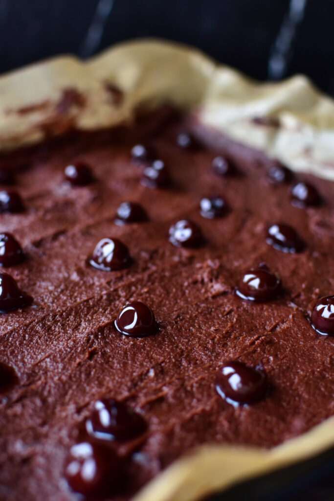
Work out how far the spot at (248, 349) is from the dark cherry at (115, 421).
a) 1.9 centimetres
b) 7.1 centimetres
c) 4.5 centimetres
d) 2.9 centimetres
b)
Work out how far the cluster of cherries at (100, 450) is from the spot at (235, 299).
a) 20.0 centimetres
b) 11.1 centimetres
b)
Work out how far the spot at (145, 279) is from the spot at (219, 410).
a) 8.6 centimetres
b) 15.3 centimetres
a)
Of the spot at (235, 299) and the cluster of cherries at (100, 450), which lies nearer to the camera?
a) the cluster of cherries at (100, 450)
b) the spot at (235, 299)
a)
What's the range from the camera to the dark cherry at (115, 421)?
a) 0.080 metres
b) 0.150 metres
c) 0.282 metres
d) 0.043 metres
c)
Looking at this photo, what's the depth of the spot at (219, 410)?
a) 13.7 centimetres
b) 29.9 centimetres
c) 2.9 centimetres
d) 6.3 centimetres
b)
